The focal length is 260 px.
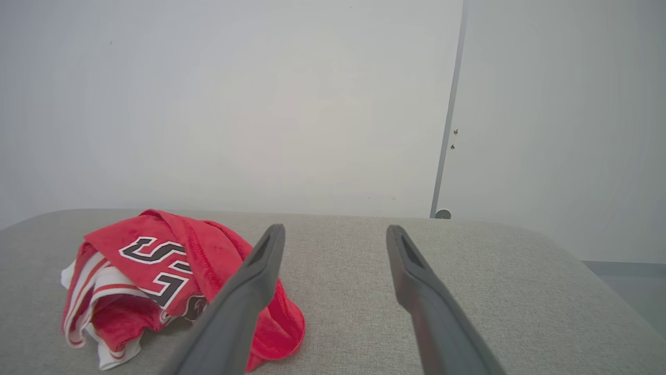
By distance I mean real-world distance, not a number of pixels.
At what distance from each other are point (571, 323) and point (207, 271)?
14.74 inches

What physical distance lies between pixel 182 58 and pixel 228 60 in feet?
0.35

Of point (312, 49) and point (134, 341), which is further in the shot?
point (312, 49)

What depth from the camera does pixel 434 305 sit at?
7.1 cm

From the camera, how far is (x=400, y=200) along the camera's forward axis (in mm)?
668

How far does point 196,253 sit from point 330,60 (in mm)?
478

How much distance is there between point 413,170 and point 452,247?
27.6cm

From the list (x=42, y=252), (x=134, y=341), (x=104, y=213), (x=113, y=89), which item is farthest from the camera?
(x=113, y=89)

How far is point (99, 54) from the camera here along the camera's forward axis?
57.7 centimetres

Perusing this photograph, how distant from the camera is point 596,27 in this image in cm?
49.8

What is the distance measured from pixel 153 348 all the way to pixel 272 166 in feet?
1.52

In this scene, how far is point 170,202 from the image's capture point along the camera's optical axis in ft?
2.36

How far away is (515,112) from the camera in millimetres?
580

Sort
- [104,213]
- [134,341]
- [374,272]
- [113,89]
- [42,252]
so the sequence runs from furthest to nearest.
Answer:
[113,89]
[104,213]
[42,252]
[374,272]
[134,341]

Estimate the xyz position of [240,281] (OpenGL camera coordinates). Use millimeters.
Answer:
(-28, -29, -79)

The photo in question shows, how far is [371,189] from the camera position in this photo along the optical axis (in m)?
0.66

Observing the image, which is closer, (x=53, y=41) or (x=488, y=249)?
(x=488, y=249)

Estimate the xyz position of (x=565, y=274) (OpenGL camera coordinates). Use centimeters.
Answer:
(32.2, -12.0, -34.6)

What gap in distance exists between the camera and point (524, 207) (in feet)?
2.19

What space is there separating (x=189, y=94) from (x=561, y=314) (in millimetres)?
762

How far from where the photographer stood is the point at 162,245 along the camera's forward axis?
0.22 m

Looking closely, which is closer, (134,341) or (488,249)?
(134,341)

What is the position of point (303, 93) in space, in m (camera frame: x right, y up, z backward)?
(-0.065, 0.211, -0.583)
